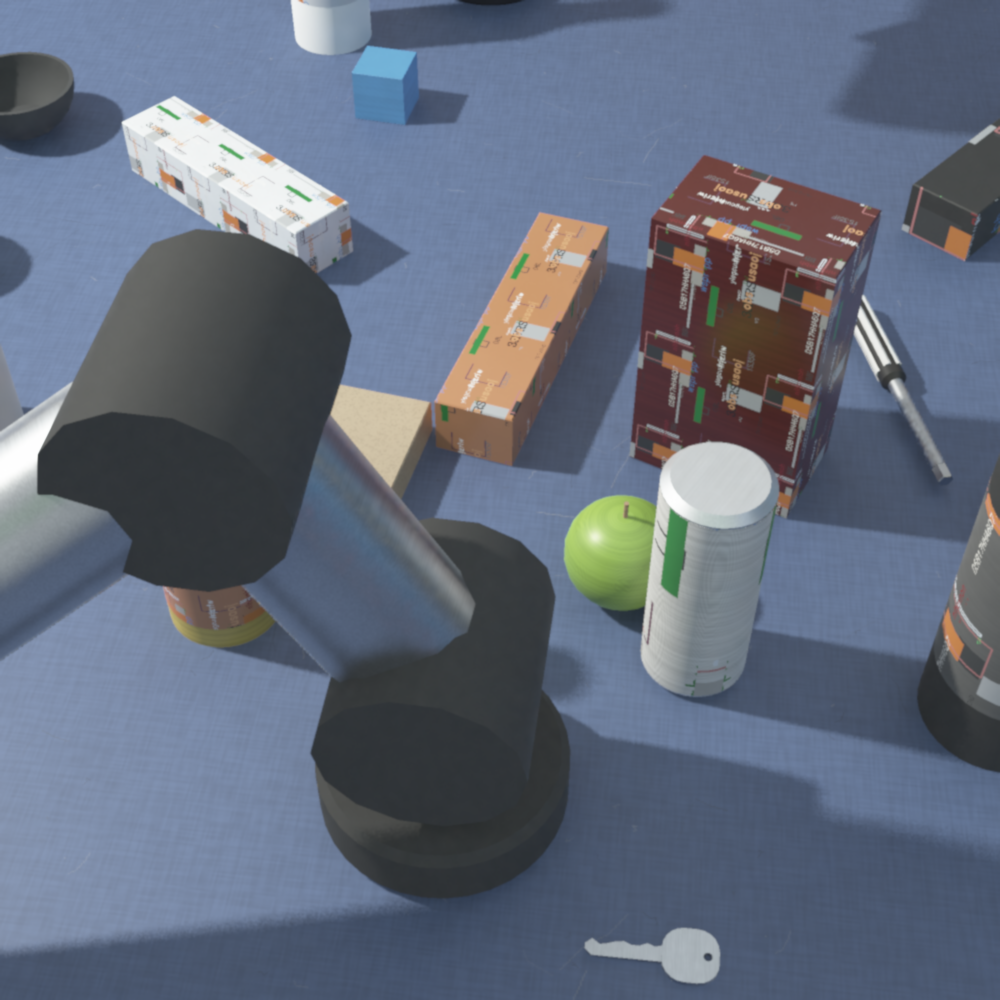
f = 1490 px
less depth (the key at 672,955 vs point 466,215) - the key at 672,955
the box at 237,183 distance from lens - 97 cm
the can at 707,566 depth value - 67 cm
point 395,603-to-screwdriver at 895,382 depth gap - 31 cm
